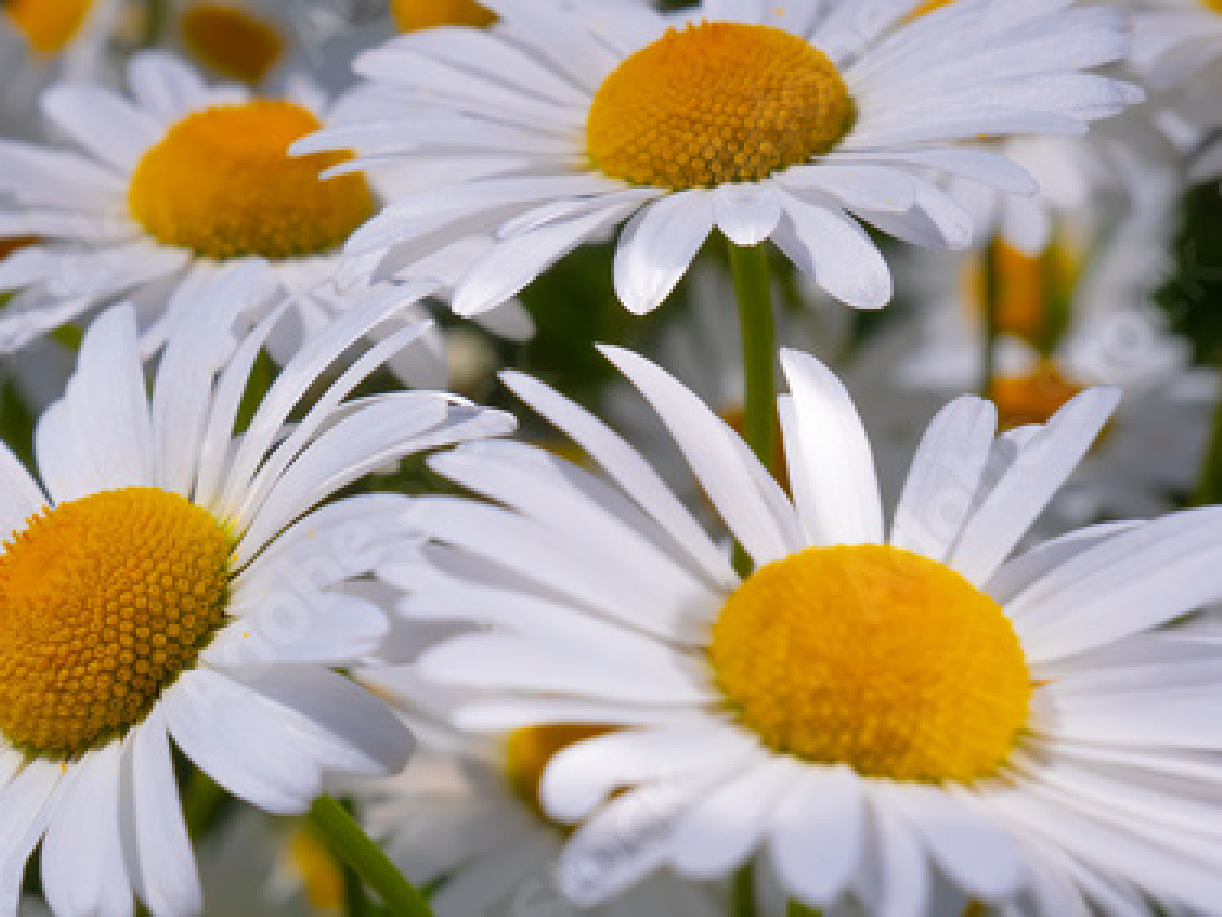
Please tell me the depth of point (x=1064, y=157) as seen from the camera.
The camera is 10.4 in from point (x=1064, y=157).
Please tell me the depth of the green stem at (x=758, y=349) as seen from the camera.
The camera is 8.1 in from the green stem at (x=758, y=349).
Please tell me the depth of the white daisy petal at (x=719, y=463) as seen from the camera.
The camera is 7.5 in from the white daisy petal at (x=719, y=463).
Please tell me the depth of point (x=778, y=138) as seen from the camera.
The camera is 8.2 in from point (x=778, y=138).
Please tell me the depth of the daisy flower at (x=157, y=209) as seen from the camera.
The camera is 9.5 in from the daisy flower at (x=157, y=209).
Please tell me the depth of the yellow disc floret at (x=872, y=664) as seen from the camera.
The camera is 6.9 in from the yellow disc floret at (x=872, y=664).
